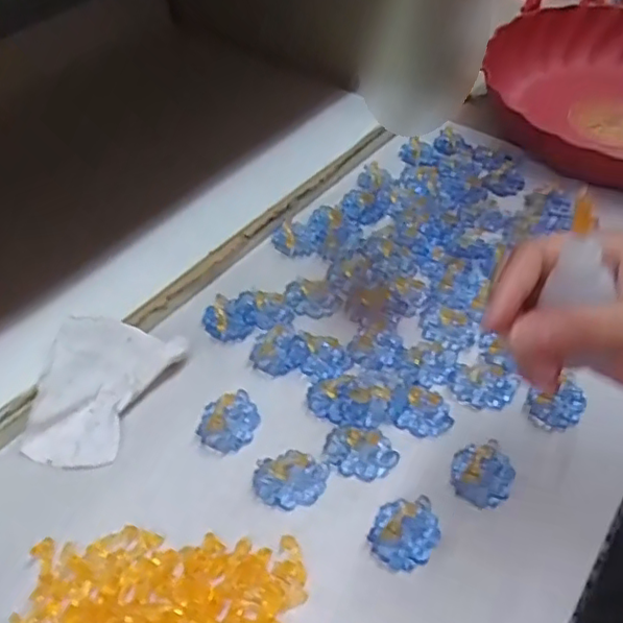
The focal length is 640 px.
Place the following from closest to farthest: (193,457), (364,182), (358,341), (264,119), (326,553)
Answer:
1. (326,553)
2. (193,457)
3. (358,341)
4. (364,182)
5. (264,119)

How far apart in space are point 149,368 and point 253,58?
387mm

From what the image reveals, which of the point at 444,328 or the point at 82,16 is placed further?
the point at 82,16

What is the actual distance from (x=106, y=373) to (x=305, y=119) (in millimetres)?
414

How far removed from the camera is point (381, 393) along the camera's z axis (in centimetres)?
34.8

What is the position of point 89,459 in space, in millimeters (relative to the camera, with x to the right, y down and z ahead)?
(-117, 78, 338)

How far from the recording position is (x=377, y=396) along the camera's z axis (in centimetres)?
35.0

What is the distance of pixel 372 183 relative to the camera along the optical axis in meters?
0.505

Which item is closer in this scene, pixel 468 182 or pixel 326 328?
pixel 326 328

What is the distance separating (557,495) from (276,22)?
0.479 meters

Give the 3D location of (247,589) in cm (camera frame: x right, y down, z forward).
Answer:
(-2.9, 12.5, 29.0)

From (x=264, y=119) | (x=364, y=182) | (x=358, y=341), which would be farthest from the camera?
(x=264, y=119)

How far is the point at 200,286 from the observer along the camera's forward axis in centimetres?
41.0

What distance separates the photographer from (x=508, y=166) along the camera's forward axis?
1.699 feet

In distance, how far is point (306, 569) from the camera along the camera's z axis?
0.980 ft

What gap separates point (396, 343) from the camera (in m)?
0.396

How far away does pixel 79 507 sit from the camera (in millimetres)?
324

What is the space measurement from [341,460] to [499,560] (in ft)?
0.295

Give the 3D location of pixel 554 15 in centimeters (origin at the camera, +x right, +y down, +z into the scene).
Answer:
(22.3, -27.1, 58.8)

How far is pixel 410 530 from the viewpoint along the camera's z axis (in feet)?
1.024

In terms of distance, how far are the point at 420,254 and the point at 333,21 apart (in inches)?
11.62

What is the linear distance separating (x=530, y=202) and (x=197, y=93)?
44.1cm

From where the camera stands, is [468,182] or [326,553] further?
[468,182]
